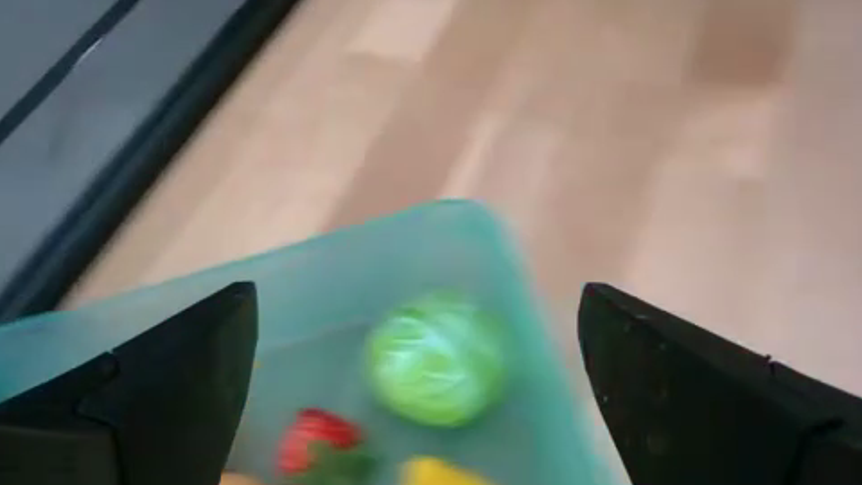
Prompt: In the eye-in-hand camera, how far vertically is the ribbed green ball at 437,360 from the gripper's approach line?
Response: The TCP, moving up or down in the tool frame to center on the ribbed green ball at 437,360, needs to go 66 mm down.

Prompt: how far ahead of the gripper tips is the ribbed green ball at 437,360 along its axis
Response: For the fingertips to be even with the ribbed green ball at 437,360, the arm must advance 80 mm.

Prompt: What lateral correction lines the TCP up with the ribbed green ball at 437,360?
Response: Measured sideways from the fingers, the position of the ribbed green ball at 437,360 is 13 mm right.

